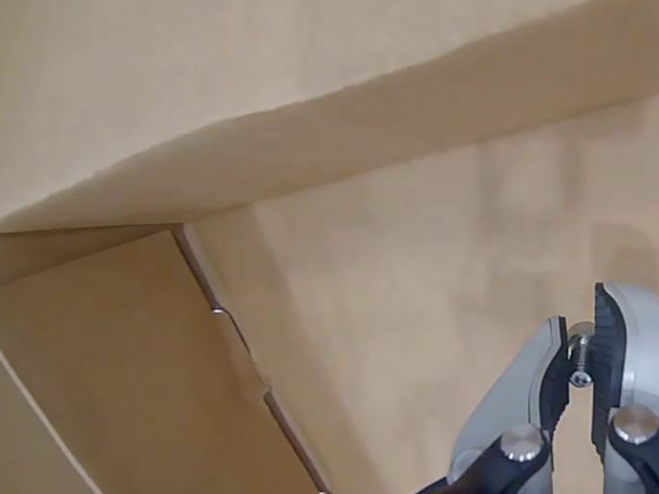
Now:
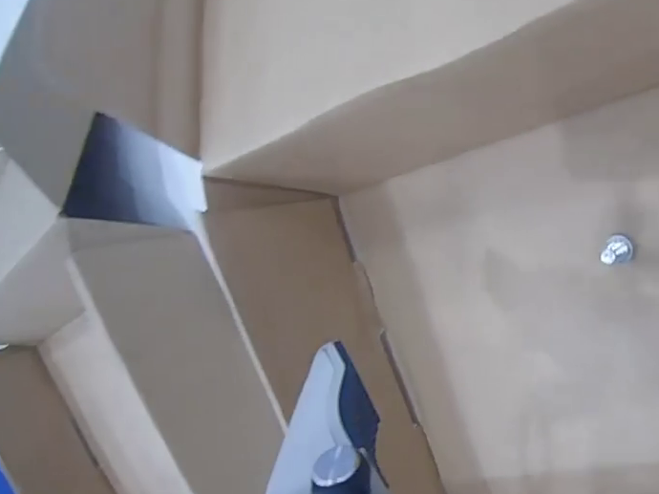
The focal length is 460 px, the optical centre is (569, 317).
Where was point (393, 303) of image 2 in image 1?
[280, 356]
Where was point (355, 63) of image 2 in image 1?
[175, 75]
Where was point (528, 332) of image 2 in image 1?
[460, 389]
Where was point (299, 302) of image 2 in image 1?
[143, 383]
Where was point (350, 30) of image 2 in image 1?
[160, 17]
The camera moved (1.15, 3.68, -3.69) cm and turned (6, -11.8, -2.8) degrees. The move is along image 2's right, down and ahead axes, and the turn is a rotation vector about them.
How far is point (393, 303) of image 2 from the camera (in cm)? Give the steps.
In image 1: (280, 356)
Lens distortion: too large to triangulate
Estimated depth ≈ 22.7 cm
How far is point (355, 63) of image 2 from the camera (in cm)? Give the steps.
In image 1: (175, 75)
Lens distortion: too large to triangulate
Estimated depth ≈ 12.8 cm
